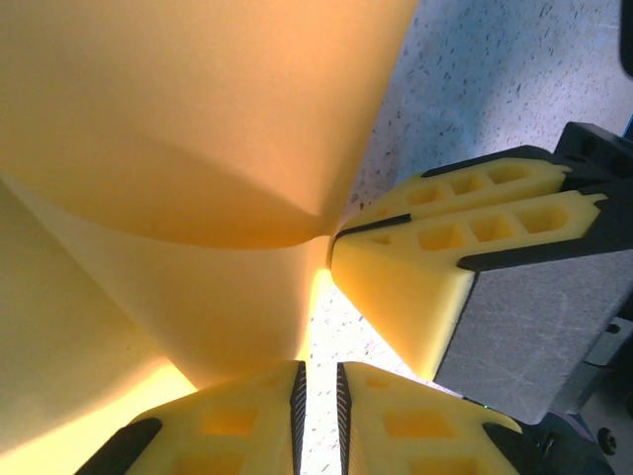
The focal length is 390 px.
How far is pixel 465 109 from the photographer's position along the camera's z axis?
151mm

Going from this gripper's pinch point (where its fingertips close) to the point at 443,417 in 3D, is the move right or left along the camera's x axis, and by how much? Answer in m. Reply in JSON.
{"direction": "right", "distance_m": 0.021}

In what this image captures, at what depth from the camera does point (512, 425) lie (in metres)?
0.062

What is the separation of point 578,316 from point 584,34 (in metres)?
0.209

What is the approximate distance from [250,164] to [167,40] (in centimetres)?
3.1

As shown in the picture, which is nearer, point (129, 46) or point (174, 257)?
point (129, 46)

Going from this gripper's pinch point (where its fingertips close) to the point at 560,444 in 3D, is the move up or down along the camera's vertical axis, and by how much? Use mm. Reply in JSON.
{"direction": "down", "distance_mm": 162}

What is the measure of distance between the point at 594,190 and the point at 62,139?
11.1cm

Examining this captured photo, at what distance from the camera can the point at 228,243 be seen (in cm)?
9.3

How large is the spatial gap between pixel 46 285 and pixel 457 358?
8.8 cm

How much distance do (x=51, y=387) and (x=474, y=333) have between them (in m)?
0.090

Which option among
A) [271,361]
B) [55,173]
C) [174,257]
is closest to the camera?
[55,173]

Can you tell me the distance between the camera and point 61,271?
0.224 feet

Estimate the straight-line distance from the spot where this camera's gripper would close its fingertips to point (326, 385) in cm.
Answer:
7.4

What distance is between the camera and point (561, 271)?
0.251 feet

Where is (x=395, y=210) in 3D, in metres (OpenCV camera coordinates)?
(0.022, -0.008, 0.110)

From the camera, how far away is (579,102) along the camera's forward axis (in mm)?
264

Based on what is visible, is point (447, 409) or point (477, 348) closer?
point (447, 409)

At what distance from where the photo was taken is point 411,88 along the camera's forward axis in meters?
0.120

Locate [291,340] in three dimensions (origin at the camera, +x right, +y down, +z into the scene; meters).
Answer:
(-0.008, 0.034, 0.125)

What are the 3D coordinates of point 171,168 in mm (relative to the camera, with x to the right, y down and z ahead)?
(-28, -13, 75)

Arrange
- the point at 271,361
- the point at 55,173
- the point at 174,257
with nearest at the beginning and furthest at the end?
the point at 55,173
the point at 174,257
the point at 271,361

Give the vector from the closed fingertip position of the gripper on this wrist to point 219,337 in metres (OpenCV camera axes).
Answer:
(-0.027, -0.008, 0.008)

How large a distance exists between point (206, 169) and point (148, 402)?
6.0cm

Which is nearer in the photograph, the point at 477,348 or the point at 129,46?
the point at 129,46

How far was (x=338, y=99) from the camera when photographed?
10.0 cm

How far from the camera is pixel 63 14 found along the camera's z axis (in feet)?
0.179
